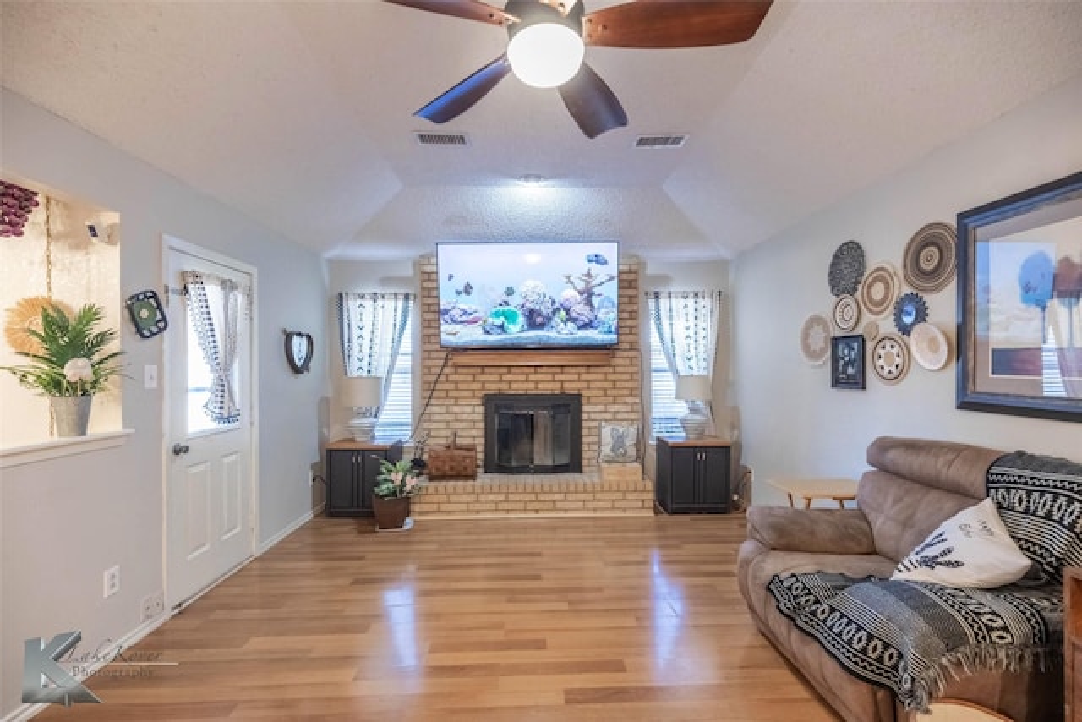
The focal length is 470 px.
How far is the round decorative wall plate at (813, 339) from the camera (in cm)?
360.7
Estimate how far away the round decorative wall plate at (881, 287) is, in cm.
297.1
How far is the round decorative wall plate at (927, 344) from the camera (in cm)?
259.2
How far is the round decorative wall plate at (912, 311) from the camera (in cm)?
273.4
